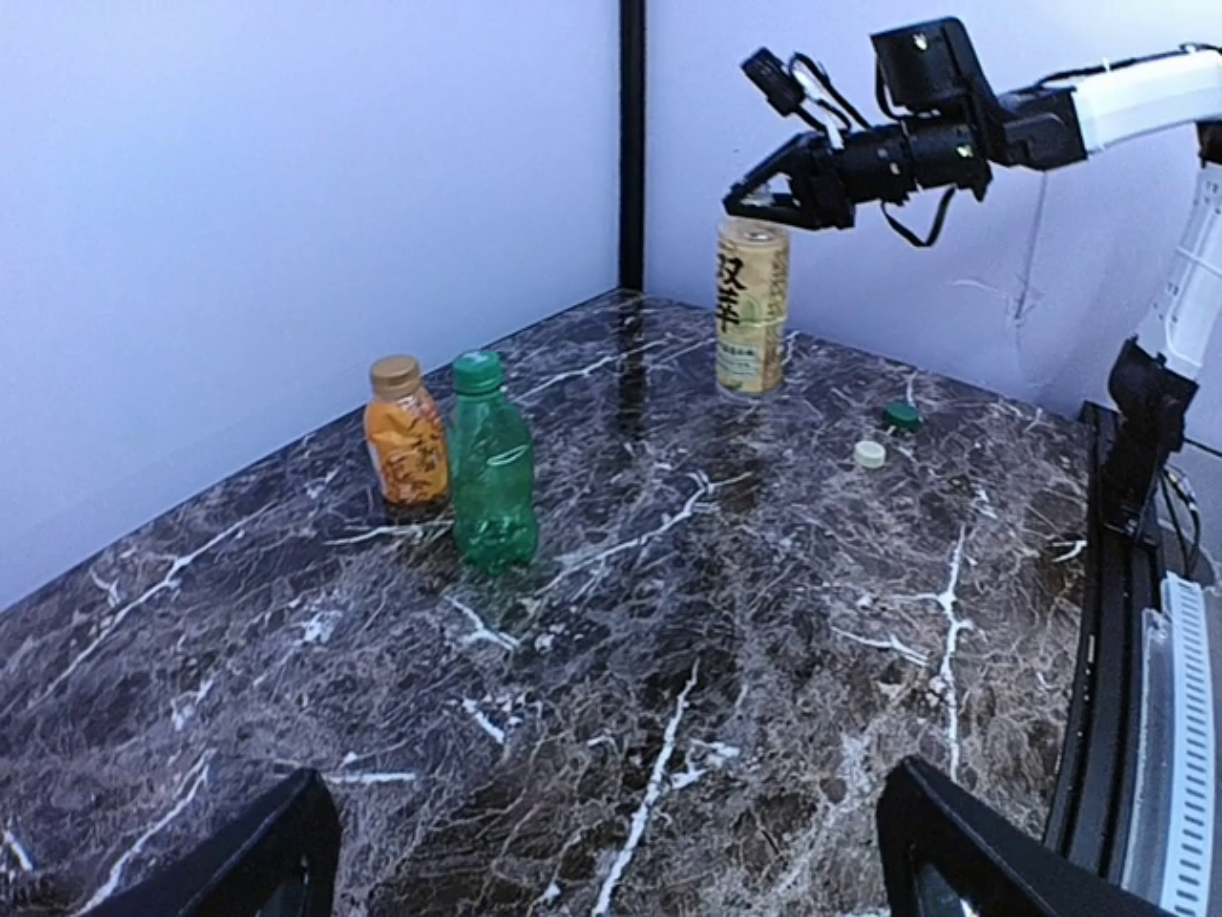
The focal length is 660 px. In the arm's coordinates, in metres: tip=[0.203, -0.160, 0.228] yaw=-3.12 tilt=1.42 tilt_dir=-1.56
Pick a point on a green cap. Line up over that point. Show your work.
Green cap: pixel (478, 371)
Spot straight below the gripper: below the picture
Offset right in the picture ≈ -0.072 m
Offset up in the picture ≈ 0.309 m
Picture right, in the arm's axes = (cos(yaw), sin(yaw)) = (cos(-3.12), sin(-3.12)) = (-1.000, -0.022)
Picture up, in the arm's axes = (-sin(yaw), cos(yaw)) = (0.022, -1.000)
Move = offset right × picture right + offset up × picture up = -0.072 × (-1.000, -0.022) + 0.309 × (0.022, -1.000) = (0.079, -0.307) m
Goal = tip + move = (0.203, -0.160) + (0.079, -0.307) = (0.282, -0.467) m
Length of the move = √(0.079² + (-0.307)²) = 0.317 m
Already lined up (within 0.02 m)? 0.317 ≥ 0.02, so no
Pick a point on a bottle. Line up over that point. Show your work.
Bottle: pixel (489, 438)
Spot straight below the gripper: below the picture
Offset right in the picture ≈ -0.068 m
Offset up in the picture ≈ 0.301 m
Picture right, in the arm's axes = (cos(yaw), sin(yaw)) = (cos(-3.12), sin(-3.12)) = (-1.000, -0.022)
Picture up, in the arm's axes = (-sin(yaw), cos(yaw)) = (0.022, -1.000)
Move = offset right × picture right + offset up × picture up = -0.068 × (-1.000, -0.022) + 0.301 × (0.022, -1.000) = (0.075, -0.300) m
Goal = tip + move = (0.203, -0.160) + (0.075, -0.300) = (0.278, -0.460) m
Length of the move = √(0.075² + (-0.300)²) = 0.309 m
Already lined up (within 0.02 m)? 0.309 ≥ 0.02, so no
